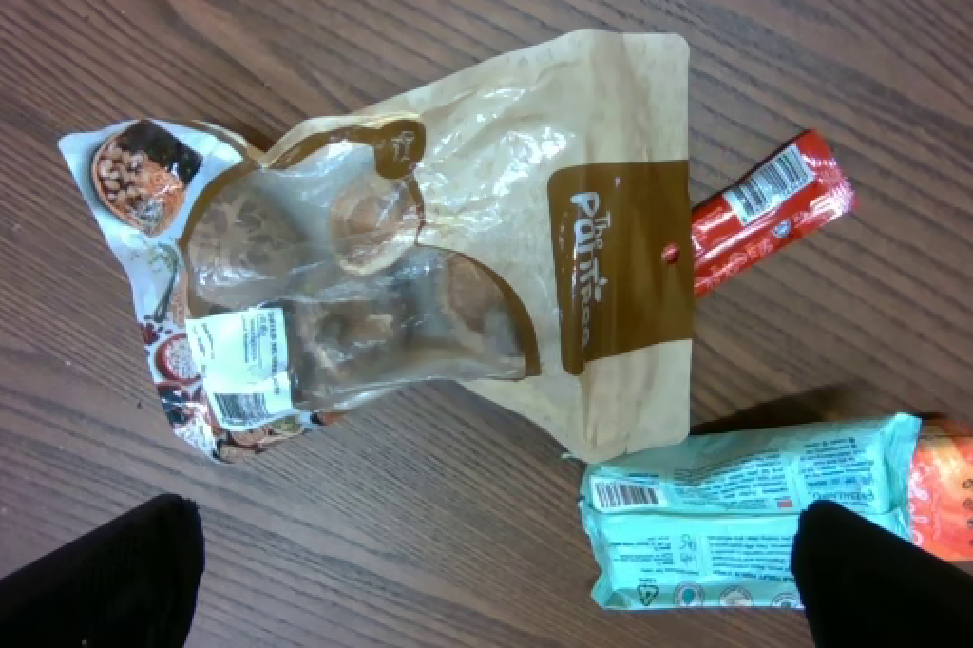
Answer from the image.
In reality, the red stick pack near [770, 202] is 3.1 cm wide.
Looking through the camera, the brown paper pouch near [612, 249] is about 21.4 cm away.
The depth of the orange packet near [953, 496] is 23.9 cm.
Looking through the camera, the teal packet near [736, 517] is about 23.6 cm away.
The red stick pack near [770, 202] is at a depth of 23.1 cm.
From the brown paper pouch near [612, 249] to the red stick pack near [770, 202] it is 6.8 cm.
